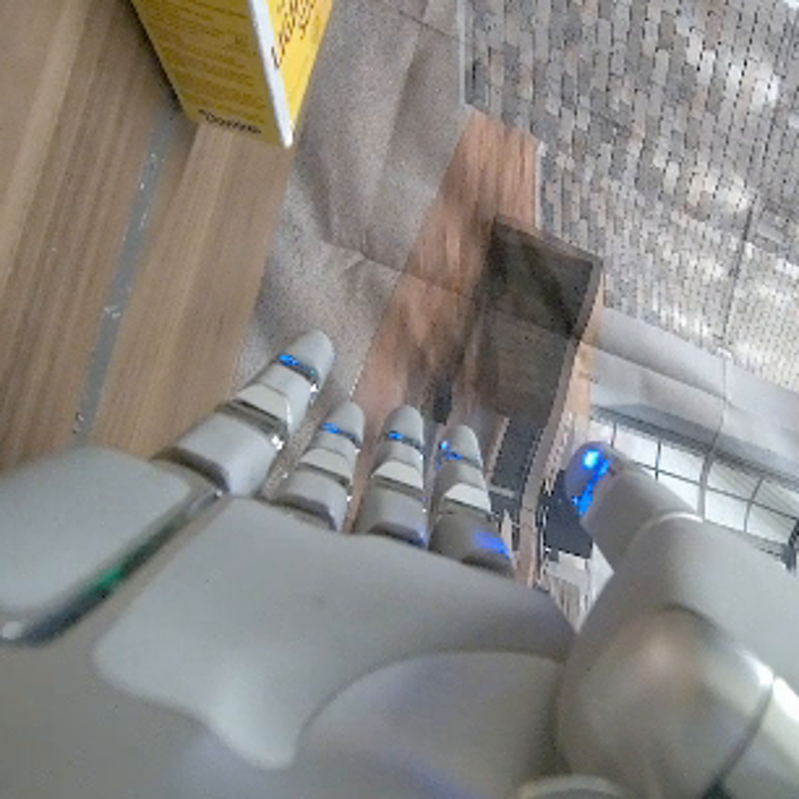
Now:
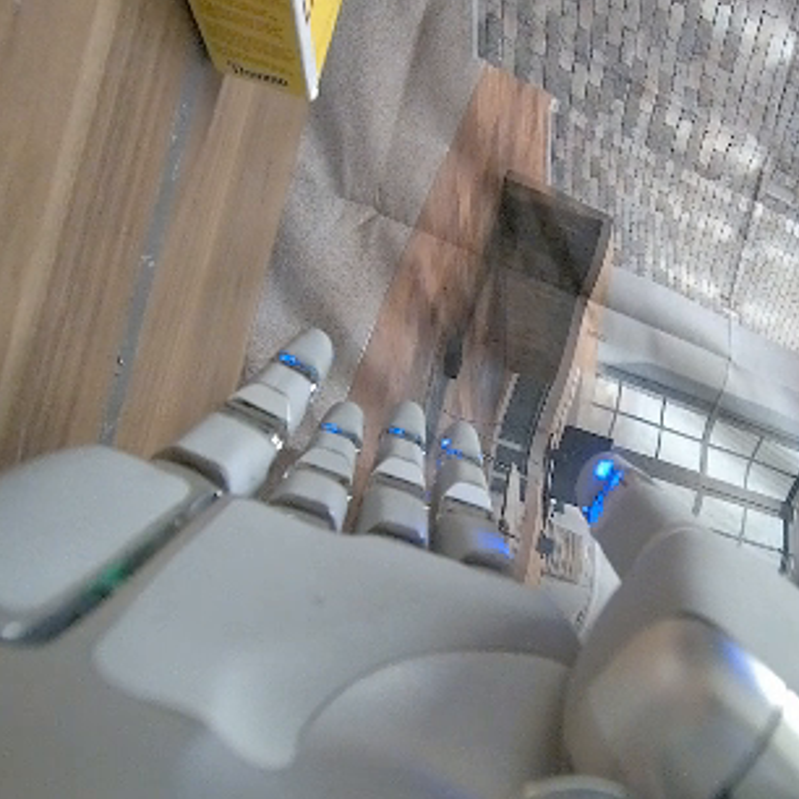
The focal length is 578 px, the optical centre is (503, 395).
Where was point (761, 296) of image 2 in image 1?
[754, 335]
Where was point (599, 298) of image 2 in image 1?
[591, 340]
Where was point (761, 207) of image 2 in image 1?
[750, 246]
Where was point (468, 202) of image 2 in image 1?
[457, 245]
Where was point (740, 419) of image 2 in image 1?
[738, 460]
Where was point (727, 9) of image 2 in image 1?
[711, 55]
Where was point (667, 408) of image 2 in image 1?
[662, 450]
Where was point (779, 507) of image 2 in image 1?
[781, 551]
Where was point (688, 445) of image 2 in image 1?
[684, 487]
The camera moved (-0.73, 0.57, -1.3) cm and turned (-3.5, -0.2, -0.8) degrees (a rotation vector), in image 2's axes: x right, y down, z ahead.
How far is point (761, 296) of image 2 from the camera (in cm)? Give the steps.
Same point in image 1: (754, 335)
Lens distortion: small
Corrected for the turn = (754, 335) rotated by (3.5, 0.2, 0.8) degrees = (760, 302)
Disparity in y = 302 - 296 = 6 px, too small to triangulate
Depth by eye: about 67.0 cm
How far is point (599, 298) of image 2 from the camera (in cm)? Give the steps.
Same point in image 1: (591, 340)
Lens distortion: small
Corrected for the turn = (591, 340) rotated by (3.5, 0.2, 0.8) degrees = (595, 305)
Disparity in y = 305 - 298 = 7 px, too small to triangulate
Depth by eye: about 61.3 cm
